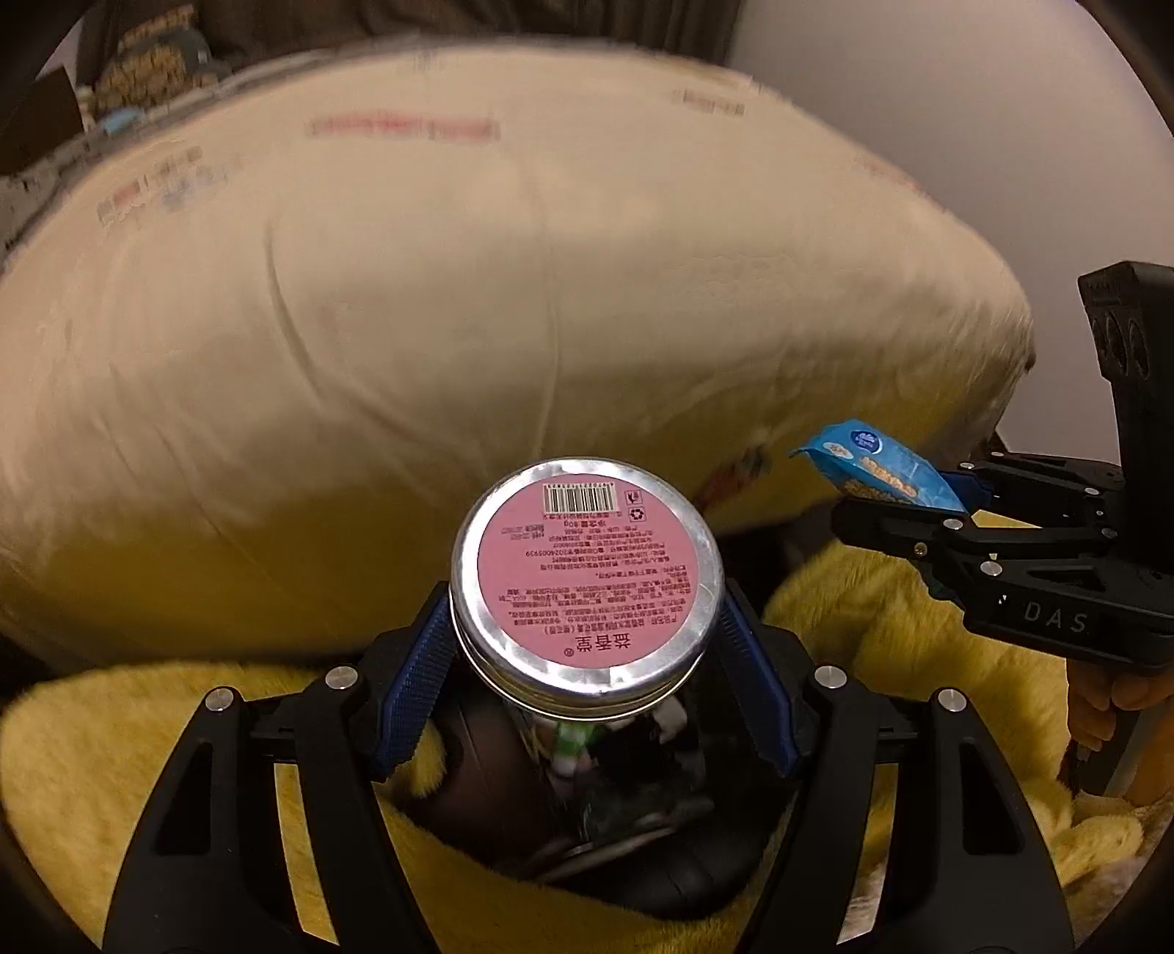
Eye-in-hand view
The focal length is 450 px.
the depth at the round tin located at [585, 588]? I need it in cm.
9.9 centimeters

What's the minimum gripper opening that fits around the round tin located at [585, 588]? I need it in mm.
63 millimeters

